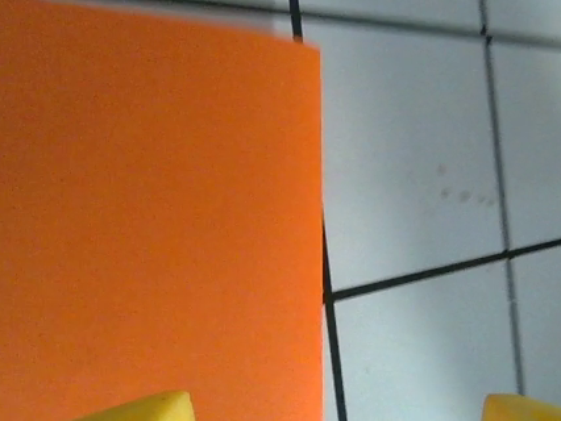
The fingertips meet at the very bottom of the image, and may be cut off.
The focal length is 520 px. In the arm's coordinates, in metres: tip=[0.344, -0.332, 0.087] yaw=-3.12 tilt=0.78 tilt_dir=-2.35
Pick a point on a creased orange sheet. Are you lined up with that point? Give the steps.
Creased orange sheet: pixel (150, 179)
Spot straight below the gripper: (188, 353)
Gap right in the picture ≈ -0.012 m
Gap up in the picture ≈ 0.051 m
Picture right, in the arm's axes = (cos(yaw), sin(yaw)) = (cos(-3.12), sin(-3.12)) = (-1.000, -0.022)
Picture up, in the arm's axes = (-sin(yaw), cos(yaw)) = (0.022, -1.000)
Move = gap right × picture right + gap up × picture up = -0.012 × (-1.000, -0.022) + 0.051 × (0.022, -1.000) = (0.013, -0.051) m
New position = tip + move = (0.344, -0.332) + (0.013, -0.051) = (0.357, -0.383) m
Length of the move = √(0.013² + (-0.051)²) = 0.053 m
Lined up (within 0.02 m)? 0.053 ≥ 0.02, so no
